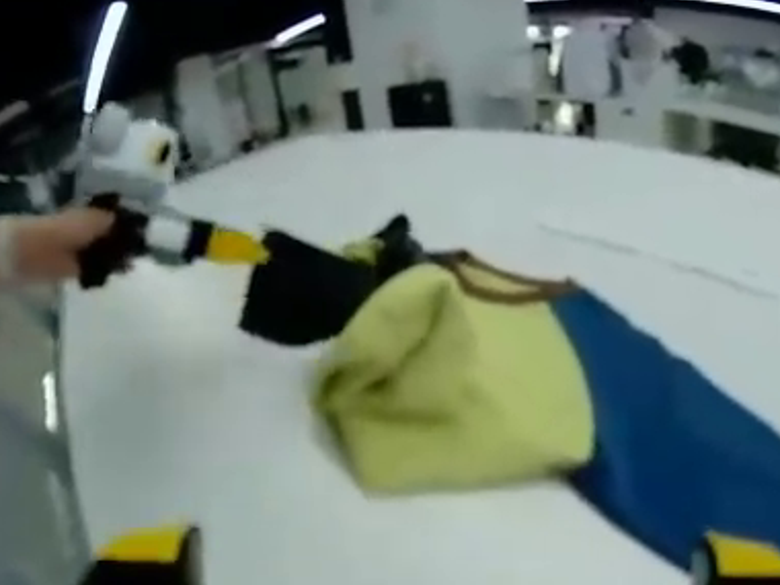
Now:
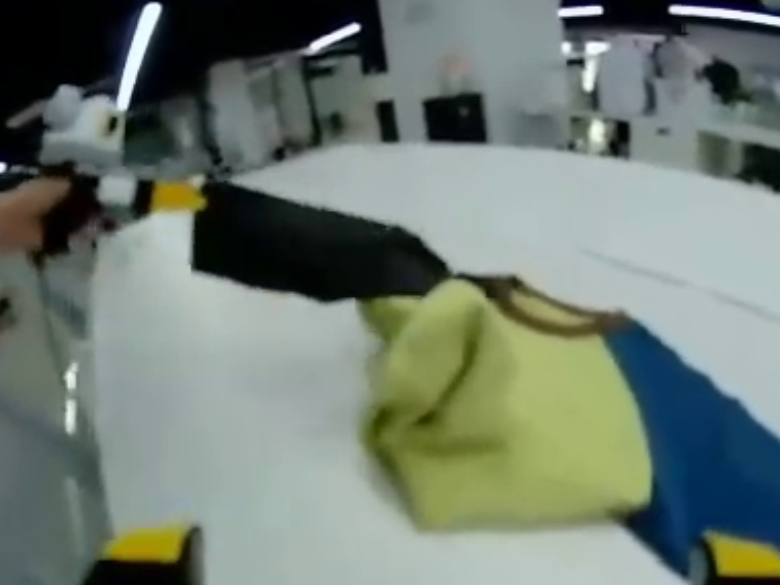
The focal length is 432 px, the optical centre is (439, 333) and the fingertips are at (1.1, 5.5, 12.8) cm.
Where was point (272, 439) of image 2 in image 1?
[229, 412]
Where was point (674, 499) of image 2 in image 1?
[618, 458]
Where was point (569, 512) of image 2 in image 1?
[511, 471]
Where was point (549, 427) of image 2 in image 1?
[498, 394]
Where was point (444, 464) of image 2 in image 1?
[390, 429]
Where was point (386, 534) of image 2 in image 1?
[339, 500]
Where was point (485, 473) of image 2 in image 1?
[434, 439]
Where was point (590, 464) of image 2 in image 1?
[535, 426]
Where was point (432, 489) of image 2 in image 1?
[376, 451]
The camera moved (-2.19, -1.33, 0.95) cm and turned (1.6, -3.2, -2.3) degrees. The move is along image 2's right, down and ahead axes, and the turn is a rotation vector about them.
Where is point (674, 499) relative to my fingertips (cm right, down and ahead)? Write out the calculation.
Same point in image 1: (618, 458)
Lens distortion: too large to triangulate
Depth ≈ 21.2 cm
Right of the camera ≈ 13.7 cm
Down from the camera ≈ 9.7 cm
From the fingertips = (right, down, depth) - fingertips = (13.7, 9.7, 21.2) - (1.1, 5.5, 12.8) = (12.6, 4.2, 8.4) cm
Between the fingers? no
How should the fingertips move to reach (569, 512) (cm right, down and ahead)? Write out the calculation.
Same point in image 1: (511, 471)
Lens distortion: too large to triangulate
Depth ≈ 22.4 cm
Right of the camera ≈ 7.4 cm
Down from the camera ≈ 10.2 cm
From the fingertips = (right, down, depth) - fingertips = (7.4, 10.2, 22.4) - (1.1, 5.5, 12.8) = (6.3, 4.7, 9.6) cm
Between the fingers? no
